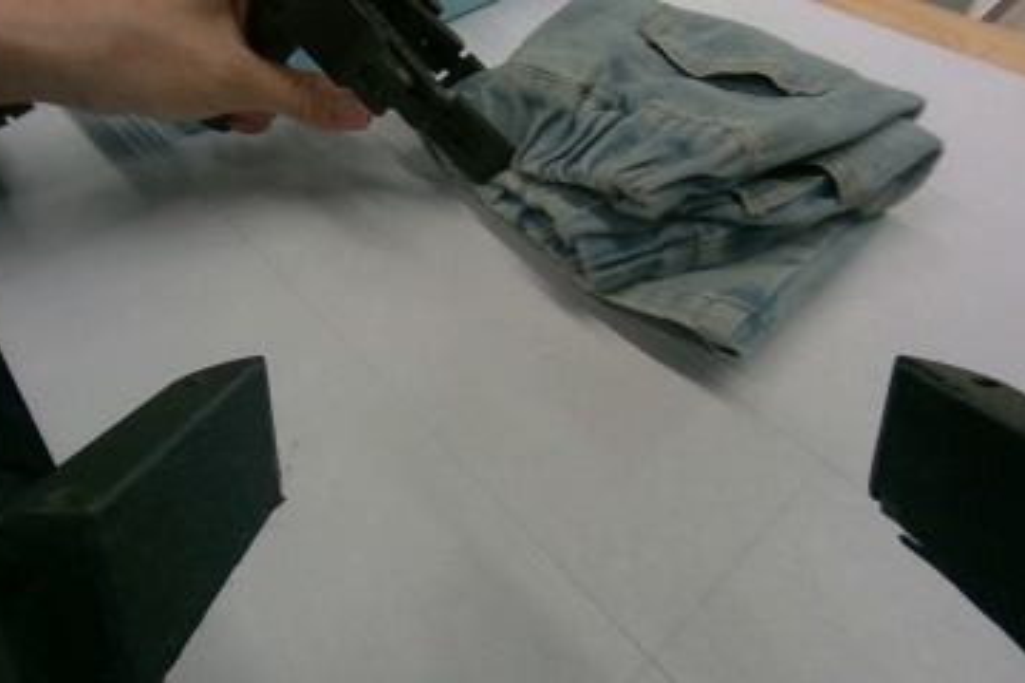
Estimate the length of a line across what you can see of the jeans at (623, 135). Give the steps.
Physical size ≈ 18.0 cm
Edge pixels: (481, 73), (859, 240)
Apparent size = √((859 - 481)² + (240 - 73)²) = 413 px
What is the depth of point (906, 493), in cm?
8.8
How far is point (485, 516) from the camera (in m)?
0.209
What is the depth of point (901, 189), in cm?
26.4
